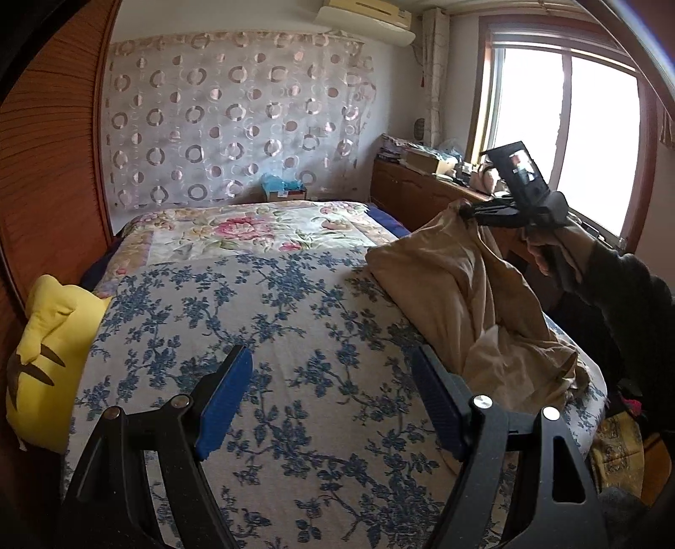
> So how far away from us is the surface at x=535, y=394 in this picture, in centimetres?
20.5 centimetres
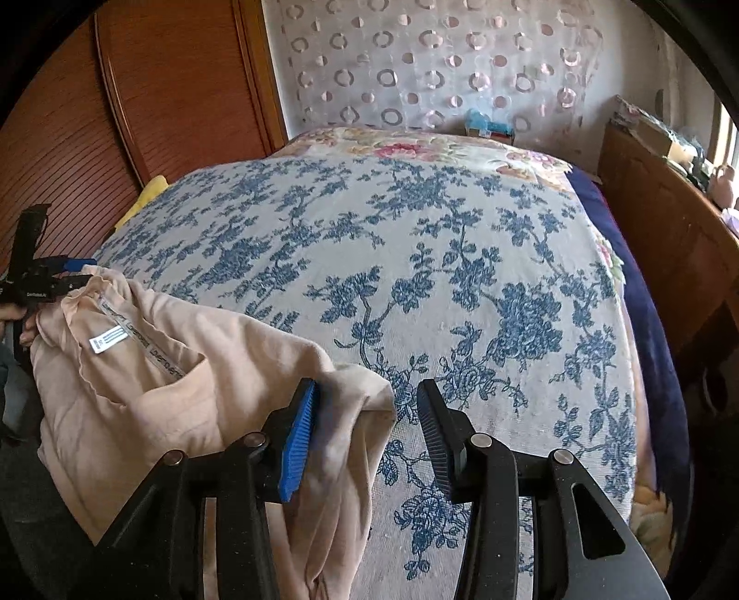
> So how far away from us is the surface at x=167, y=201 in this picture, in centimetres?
32.3 centimetres
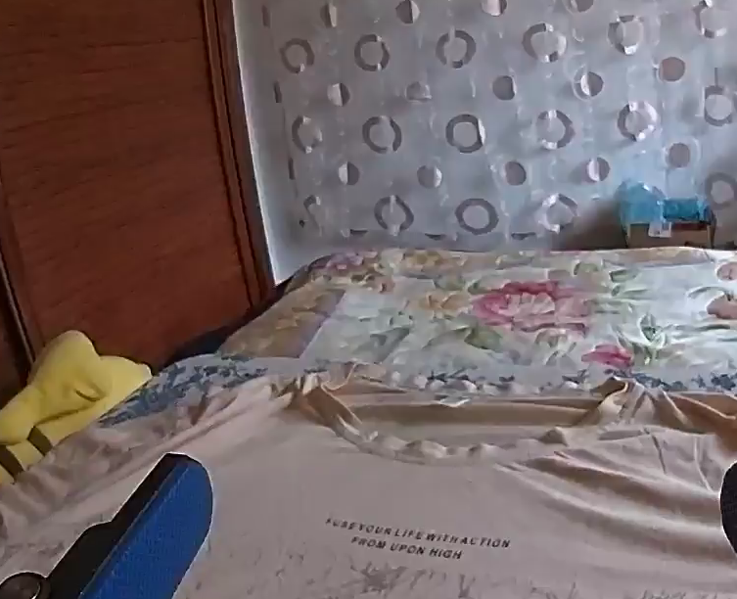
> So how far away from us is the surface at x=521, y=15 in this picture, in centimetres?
191.6 centimetres
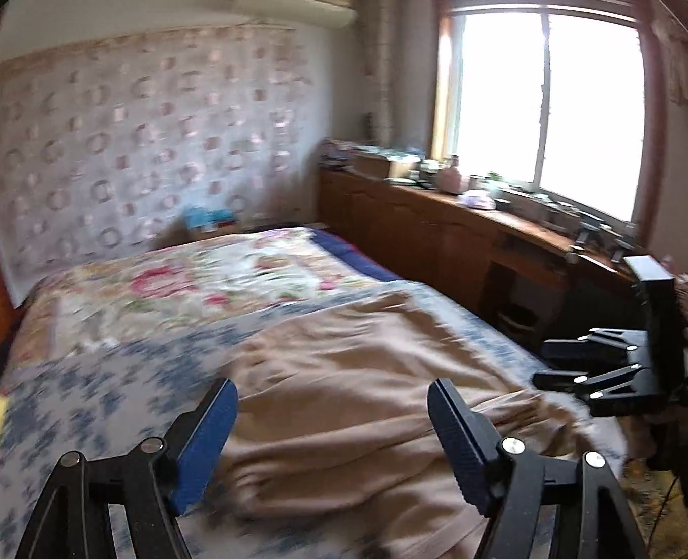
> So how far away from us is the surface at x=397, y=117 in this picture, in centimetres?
208.9 centimetres
